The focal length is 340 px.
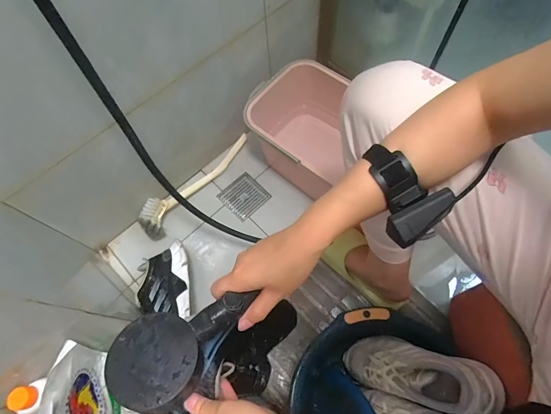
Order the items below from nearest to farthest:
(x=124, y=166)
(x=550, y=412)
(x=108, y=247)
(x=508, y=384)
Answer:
1. (x=550, y=412)
2. (x=508, y=384)
3. (x=124, y=166)
4. (x=108, y=247)

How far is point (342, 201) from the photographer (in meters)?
0.33

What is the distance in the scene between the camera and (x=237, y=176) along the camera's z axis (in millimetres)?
922

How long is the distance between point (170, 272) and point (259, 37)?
0.54 m

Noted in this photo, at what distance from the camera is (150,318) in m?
0.35

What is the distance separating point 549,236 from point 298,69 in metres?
0.62

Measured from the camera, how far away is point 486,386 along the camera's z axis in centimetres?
50.6

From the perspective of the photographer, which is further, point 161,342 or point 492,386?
point 492,386

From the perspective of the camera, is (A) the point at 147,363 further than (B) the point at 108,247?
No

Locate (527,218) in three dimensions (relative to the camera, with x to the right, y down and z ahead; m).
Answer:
(0.291, 0.014, 0.391)

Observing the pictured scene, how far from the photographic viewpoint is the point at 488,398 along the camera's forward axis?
19.35 inches

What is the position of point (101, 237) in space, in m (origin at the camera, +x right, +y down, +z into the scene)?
(-0.421, 0.073, 0.819)

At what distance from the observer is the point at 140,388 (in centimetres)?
30.8

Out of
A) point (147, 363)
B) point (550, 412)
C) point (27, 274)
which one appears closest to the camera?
point (147, 363)

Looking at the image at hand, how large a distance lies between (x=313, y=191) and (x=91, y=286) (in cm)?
57.1

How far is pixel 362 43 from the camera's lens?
32.97 inches

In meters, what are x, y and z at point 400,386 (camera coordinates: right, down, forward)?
(0.200, 0.289, 0.546)

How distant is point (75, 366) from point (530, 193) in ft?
2.12

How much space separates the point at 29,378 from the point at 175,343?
0.34m

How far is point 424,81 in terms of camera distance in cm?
38.6

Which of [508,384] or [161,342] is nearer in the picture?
[161,342]

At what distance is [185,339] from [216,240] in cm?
49.9

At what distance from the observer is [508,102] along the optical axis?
0.29 meters
